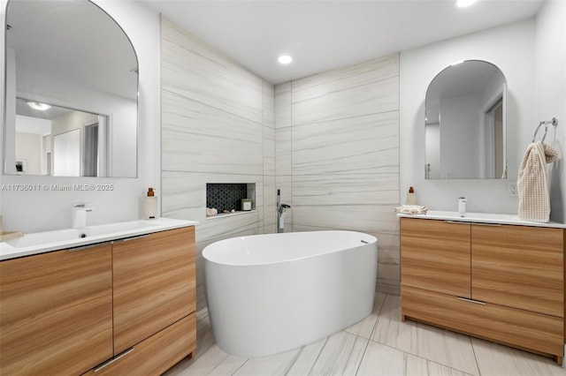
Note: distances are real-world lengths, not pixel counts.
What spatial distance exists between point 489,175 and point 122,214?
2.83 metres

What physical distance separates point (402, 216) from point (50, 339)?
2.16m

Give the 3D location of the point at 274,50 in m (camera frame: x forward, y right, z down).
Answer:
(2.46, -0.08, -1.32)

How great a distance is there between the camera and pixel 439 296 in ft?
6.28

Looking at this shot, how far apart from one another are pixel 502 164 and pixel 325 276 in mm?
1712

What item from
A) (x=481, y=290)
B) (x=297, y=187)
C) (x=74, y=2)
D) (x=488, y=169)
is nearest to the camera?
(x=74, y=2)

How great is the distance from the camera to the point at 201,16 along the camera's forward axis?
6.45 feet

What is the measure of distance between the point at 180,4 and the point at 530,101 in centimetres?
277

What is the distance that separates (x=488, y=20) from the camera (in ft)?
6.64

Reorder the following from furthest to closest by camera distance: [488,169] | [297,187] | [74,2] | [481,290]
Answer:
[297,187]
[488,169]
[481,290]
[74,2]

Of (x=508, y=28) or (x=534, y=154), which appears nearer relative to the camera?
(x=534, y=154)

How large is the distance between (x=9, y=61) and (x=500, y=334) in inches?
128

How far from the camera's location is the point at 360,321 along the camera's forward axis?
6.83 feet

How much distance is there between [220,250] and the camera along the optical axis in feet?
6.99

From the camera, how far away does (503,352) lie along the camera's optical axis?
169 cm

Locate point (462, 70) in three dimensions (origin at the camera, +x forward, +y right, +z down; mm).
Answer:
(2234, 1573, -1032)

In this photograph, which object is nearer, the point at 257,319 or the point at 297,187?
the point at 257,319

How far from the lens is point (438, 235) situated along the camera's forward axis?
190 cm

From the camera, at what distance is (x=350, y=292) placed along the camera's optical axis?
2.00 m

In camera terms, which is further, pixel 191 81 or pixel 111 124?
pixel 191 81

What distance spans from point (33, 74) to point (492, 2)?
2932 mm

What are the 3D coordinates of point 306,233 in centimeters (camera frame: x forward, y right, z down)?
(265, 24, 47)

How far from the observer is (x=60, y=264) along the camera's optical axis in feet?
3.36
